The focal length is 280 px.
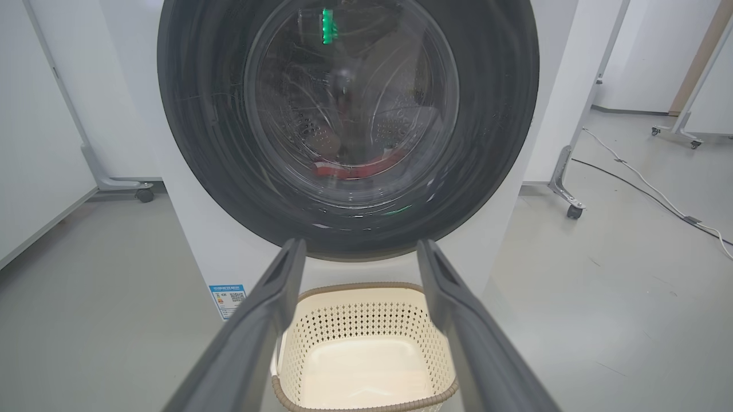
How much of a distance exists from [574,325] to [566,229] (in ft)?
1.37

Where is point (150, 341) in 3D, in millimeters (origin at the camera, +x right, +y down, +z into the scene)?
(-440, 289, 548)

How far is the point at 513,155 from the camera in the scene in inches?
14.67

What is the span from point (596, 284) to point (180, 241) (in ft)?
3.82

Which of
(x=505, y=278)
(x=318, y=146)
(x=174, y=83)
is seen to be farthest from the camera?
(x=505, y=278)

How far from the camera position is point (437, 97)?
381 millimetres

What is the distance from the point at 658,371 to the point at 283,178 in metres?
0.81

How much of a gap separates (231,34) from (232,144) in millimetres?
130

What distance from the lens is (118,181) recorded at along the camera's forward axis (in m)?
0.95

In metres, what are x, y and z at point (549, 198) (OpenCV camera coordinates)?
(0.723, -0.004, 1.082)

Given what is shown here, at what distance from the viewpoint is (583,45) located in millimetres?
827

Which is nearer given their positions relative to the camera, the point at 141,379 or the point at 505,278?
the point at 141,379

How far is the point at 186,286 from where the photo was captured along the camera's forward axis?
0.67m

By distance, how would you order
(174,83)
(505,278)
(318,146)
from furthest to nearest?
(505,278) → (318,146) → (174,83)

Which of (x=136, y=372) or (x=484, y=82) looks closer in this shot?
(x=484, y=82)

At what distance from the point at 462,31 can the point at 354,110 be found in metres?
0.18

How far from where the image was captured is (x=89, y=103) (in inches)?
32.36

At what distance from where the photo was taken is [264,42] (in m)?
0.33

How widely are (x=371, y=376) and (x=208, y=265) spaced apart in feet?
1.15

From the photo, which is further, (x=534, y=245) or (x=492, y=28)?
(x=534, y=245)

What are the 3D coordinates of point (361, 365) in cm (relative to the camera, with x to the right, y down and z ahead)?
(-0.9, 31.0, 51.6)

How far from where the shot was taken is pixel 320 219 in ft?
1.35

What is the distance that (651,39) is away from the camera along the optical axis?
6.757 ft
